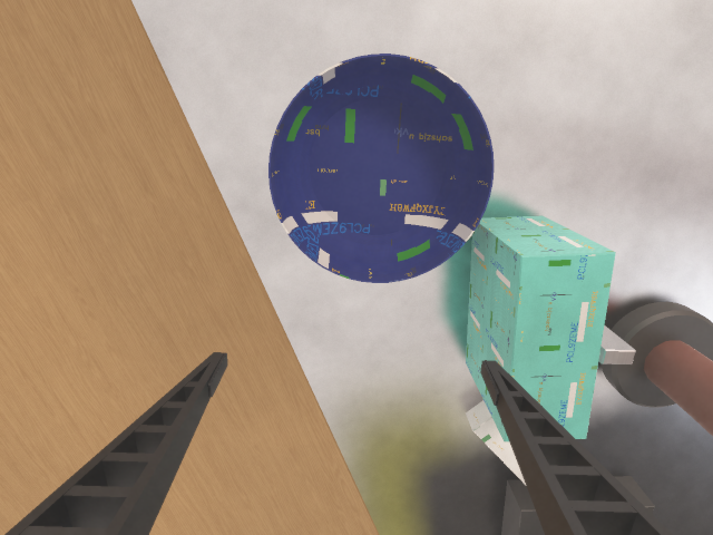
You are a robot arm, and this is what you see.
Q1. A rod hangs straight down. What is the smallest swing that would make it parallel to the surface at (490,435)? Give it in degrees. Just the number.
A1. 90

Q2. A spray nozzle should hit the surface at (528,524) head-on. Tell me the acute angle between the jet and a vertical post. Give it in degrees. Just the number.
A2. 0

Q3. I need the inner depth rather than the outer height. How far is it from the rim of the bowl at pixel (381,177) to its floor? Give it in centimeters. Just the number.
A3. 4.4

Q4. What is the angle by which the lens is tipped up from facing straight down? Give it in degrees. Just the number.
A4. 18

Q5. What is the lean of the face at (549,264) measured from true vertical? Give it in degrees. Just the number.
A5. 90

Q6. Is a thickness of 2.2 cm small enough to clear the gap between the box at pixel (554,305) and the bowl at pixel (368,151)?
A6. No.

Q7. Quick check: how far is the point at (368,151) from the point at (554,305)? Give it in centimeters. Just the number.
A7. 16.1

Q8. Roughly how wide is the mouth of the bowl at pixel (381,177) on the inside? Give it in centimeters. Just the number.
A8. 14.0

